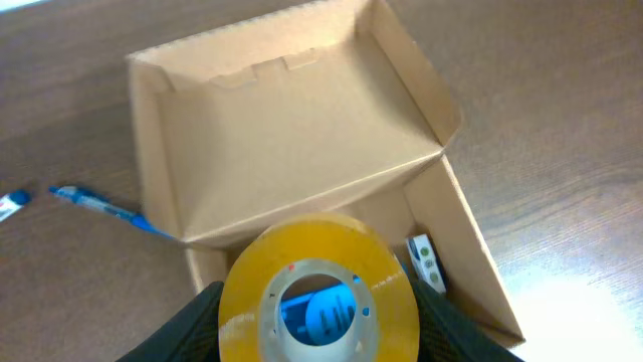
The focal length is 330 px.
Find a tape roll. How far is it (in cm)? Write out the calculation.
Pixel: (323, 242)
Endpoints: (224, 288), (411, 288)
Apparent size = 411 - 224 = 187 px
Actual size ≈ 4.6 cm
Distance from the camera = focal length · actual size / apparent size = 330 · 4.6 / 187 = 8.1 cm
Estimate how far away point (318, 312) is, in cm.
27.5
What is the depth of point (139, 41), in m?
0.356
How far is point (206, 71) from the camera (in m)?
0.265
